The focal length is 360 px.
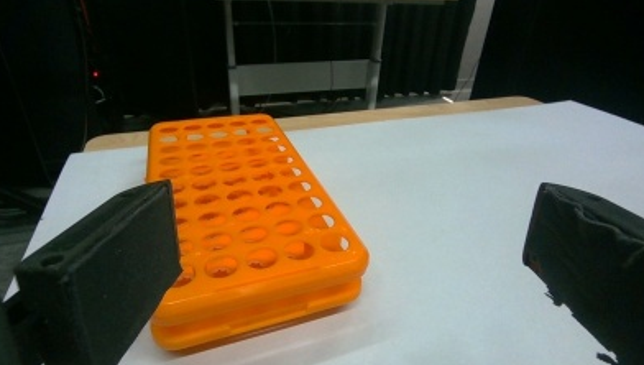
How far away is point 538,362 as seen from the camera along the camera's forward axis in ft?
0.68

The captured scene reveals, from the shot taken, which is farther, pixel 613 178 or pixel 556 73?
pixel 556 73

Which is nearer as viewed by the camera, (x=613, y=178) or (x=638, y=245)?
(x=638, y=245)

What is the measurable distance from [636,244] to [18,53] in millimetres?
1454

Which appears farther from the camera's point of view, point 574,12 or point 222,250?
point 574,12

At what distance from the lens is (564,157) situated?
1.491 ft

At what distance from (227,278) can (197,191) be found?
92mm

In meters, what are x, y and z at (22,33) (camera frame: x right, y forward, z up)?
(-0.907, 1.051, 0.450)

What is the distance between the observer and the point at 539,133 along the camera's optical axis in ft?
1.69

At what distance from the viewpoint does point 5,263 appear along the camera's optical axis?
103.7 centimetres

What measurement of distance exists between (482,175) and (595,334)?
0.35m

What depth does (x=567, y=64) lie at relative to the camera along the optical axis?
3.963 ft

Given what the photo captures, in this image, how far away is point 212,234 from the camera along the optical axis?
0.22 m

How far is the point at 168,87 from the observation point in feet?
5.41

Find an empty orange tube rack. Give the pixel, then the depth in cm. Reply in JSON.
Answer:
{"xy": [248, 221], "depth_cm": 23.4}

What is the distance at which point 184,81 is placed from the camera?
1.58 metres

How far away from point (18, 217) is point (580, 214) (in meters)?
1.59

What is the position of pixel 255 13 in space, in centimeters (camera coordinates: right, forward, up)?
(-34.1, 180.7, 86.2)
